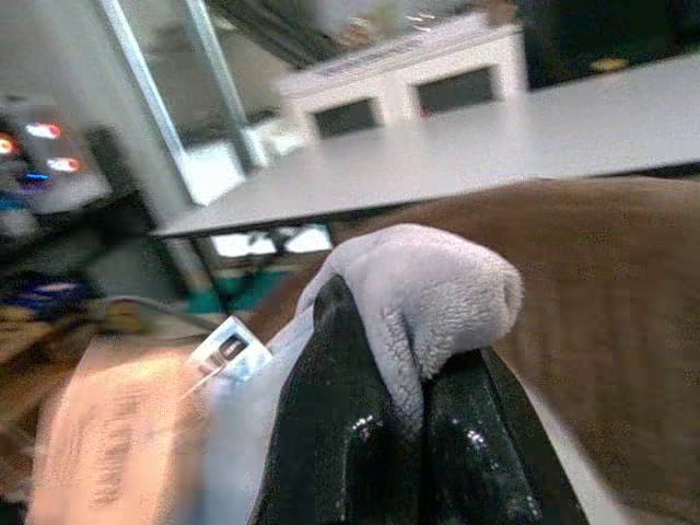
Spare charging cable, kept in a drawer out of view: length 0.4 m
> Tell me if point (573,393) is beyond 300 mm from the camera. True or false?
True.
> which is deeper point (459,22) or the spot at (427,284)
point (459,22)
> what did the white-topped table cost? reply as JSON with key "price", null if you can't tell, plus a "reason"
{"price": null, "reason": "can't tell the price from a photo"}
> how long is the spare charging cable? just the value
0.4 m
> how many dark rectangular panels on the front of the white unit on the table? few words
two
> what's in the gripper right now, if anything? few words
light grey fluffy cloth
